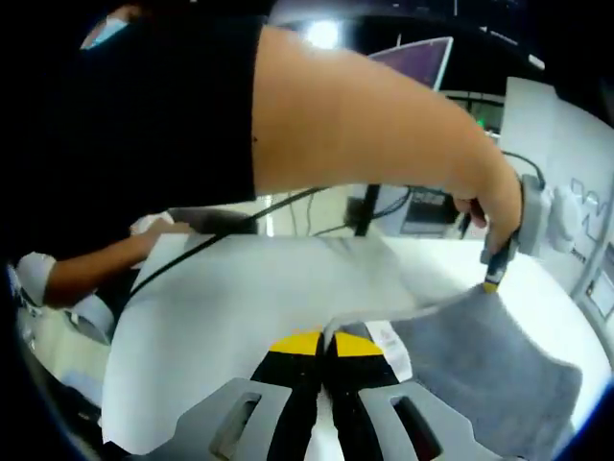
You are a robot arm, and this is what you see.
Distance from camera to the spot at pixel (462, 103) minus distance to the spot at pixel (413, 75): what is it? Tell me briefly.
Around 209.5 centimetres, I think.
Based on this photo, what's the distance between the spot at pixel (413, 75) and the spot at pixel (300, 251)? Tell me briefly.
The distance is about 33.0 centimetres.
Where along the depth axis is the spot at pixel (205, 391), counting from the camera? Tell me briefly.
I'd estimate 10.1 centimetres.
How far back from the lens is the spot at pixel (204, 396)? Tell me briefly.
Maybe 9.7 centimetres.
